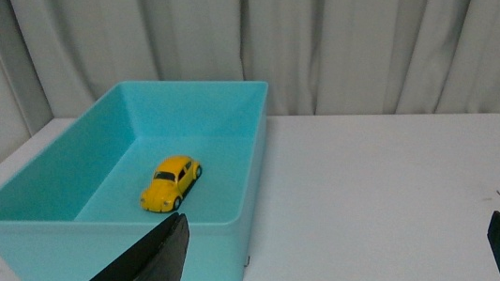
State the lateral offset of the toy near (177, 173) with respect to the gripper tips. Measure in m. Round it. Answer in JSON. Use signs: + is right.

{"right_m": -0.16}

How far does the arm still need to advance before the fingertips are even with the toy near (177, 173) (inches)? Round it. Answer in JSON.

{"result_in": 12}

